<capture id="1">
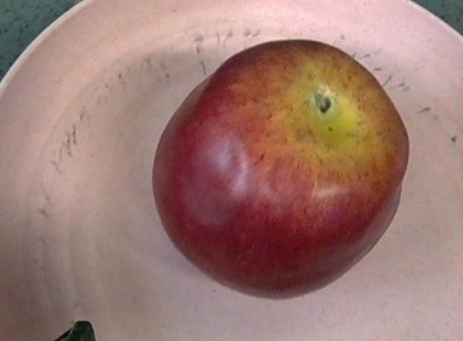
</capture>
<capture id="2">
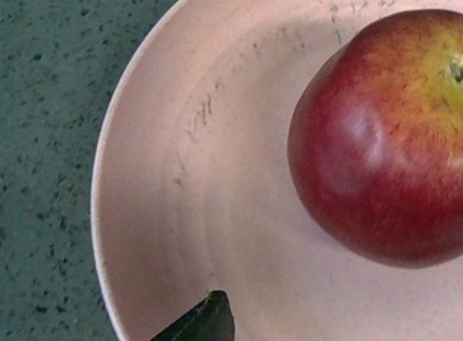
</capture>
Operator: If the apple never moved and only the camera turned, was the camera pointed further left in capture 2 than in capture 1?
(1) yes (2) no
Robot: (1) yes
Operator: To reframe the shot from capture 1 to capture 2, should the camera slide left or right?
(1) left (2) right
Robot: (1) left
